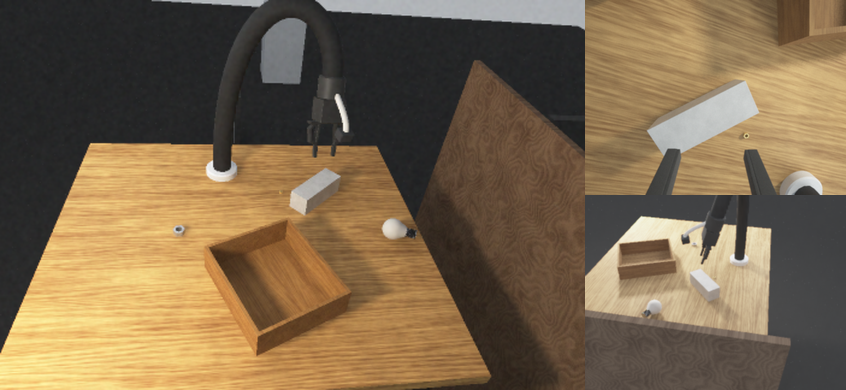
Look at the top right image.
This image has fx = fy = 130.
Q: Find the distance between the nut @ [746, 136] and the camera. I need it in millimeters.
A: About 262 mm from the camera.
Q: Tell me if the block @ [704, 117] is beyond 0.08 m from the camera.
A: Yes
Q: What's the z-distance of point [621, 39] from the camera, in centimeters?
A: It's roughly 20.7 cm from the lens.
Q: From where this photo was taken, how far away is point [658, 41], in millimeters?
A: 214 mm from the camera.
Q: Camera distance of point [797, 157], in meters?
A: Approximately 0.288 m.
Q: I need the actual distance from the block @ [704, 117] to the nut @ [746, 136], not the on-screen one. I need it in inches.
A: I'd say 4.6 in.
